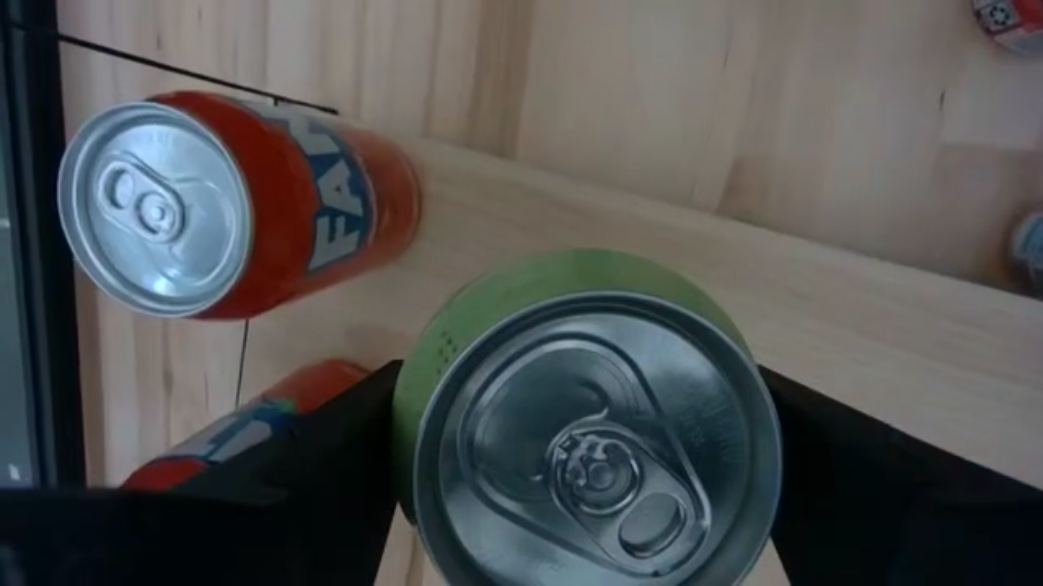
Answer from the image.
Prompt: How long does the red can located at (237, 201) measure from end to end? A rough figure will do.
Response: I make the red can located at (237, 201) about 120 mm.

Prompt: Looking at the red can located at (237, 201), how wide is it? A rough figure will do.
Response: Around 60 mm across.

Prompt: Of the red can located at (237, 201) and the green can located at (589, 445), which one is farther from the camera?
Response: That would be the red can.

